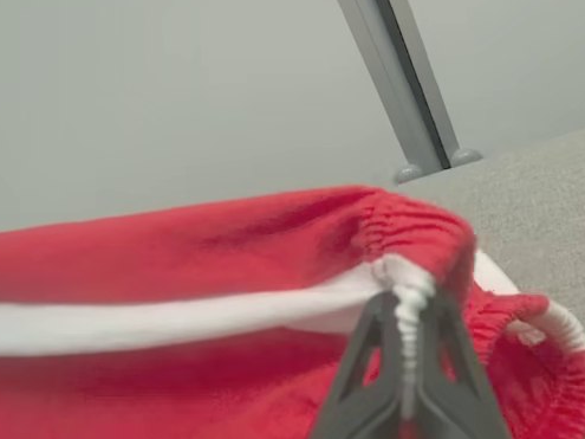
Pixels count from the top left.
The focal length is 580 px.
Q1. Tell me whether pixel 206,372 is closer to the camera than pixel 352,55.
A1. yes

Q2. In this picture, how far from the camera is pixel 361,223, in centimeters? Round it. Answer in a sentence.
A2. From where the picture was taken, pixel 361,223 is about 13 cm away.

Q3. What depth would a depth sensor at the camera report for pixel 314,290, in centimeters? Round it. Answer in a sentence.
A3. Measured from the camera, pixel 314,290 is 13 cm away.

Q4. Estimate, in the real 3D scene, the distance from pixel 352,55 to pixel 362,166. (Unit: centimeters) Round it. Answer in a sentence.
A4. The direct distance between pixel 352,55 and pixel 362,166 works out to 14 cm.

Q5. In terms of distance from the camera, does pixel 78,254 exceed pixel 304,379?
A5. yes

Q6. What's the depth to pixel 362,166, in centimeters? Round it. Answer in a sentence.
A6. Relative to the camera, pixel 362,166 sits at a depth of 73 cm.

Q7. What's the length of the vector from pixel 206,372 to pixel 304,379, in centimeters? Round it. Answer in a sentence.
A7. The distance of pixel 206,372 from pixel 304,379 is about 3 cm.

